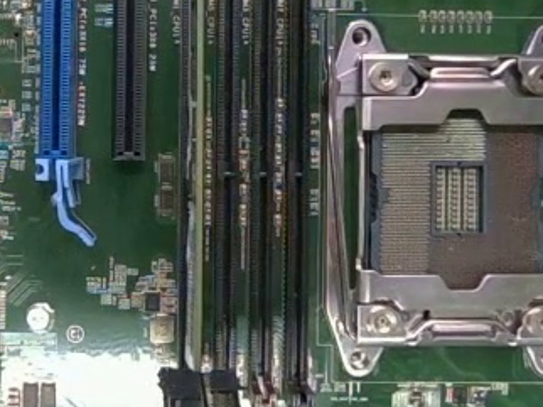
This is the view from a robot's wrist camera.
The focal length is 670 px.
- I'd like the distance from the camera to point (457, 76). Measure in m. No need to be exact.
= 0.20
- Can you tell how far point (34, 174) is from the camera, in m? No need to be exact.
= 0.19
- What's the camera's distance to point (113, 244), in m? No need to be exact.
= 0.19
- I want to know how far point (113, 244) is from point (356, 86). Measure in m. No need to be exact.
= 0.08
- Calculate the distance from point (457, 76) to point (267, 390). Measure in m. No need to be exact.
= 0.11
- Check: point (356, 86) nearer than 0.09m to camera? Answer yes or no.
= no
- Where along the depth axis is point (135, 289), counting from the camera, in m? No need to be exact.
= 0.19
